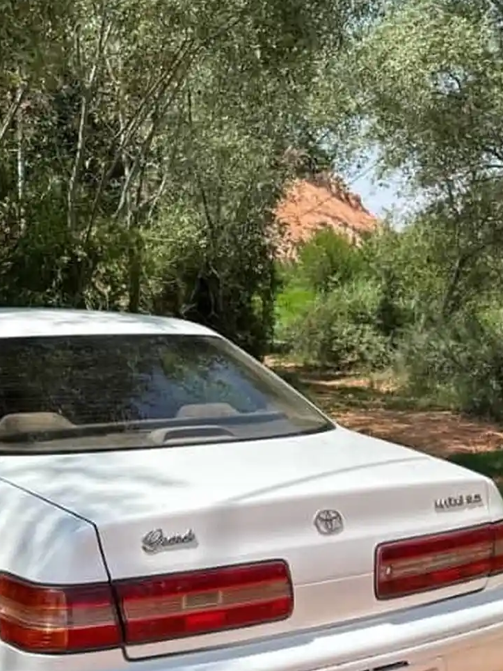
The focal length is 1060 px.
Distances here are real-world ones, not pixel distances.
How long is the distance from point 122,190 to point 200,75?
229 centimetres

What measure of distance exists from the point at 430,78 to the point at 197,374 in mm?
11355

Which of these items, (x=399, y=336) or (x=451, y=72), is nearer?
(x=451, y=72)

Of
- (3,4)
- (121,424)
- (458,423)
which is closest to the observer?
(121,424)

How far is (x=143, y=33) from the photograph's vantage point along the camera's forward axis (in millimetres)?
10133

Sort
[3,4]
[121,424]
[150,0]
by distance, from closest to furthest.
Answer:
[121,424], [3,4], [150,0]

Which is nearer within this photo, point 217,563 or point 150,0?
point 217,563

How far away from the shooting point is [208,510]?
104 inches

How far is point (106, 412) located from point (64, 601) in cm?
108

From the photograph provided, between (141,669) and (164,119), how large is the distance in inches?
479

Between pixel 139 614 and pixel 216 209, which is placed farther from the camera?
pixel 216 209

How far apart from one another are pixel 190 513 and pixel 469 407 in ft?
35.1

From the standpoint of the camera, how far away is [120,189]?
47.8 feet

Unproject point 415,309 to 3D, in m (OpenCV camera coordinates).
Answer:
(2.95, -0.48, 19.14)

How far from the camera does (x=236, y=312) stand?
18880mm

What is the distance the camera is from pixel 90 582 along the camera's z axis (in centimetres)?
247

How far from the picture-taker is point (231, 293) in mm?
18657

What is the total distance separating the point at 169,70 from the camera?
10893mm

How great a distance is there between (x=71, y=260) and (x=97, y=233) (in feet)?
2.55

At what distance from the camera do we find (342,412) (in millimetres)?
13041

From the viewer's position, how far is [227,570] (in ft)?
8.63

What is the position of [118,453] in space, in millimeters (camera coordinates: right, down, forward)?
(-394, 347, 3129)

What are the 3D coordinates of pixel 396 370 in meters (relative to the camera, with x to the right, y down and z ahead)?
(2.22, 0.53, 16.33)
